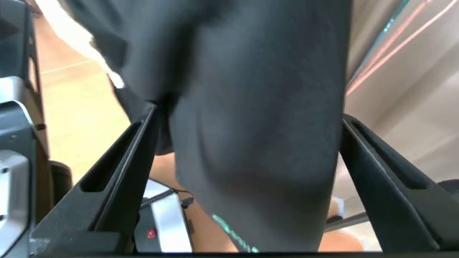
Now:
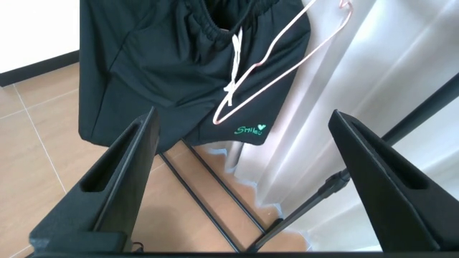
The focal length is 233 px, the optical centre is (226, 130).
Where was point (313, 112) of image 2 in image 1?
[428, 96]
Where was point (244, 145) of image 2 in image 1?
hidden
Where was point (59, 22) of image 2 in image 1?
out of view
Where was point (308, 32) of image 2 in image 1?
out of view
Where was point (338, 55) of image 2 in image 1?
out of view
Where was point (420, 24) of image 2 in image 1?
out of view
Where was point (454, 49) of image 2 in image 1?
out of view
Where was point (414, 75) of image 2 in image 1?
out of view
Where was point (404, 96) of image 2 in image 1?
out of view
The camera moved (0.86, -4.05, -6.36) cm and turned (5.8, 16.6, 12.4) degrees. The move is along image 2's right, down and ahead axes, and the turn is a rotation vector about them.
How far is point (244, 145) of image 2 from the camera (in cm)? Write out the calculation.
In image 1: hidden, so can't triangulate
Estimated depth ≈ 106.7 cm
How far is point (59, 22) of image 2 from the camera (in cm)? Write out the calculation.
In image 1: out of view, so can't triangulate
Estimated depth ≈ 150.7 cm
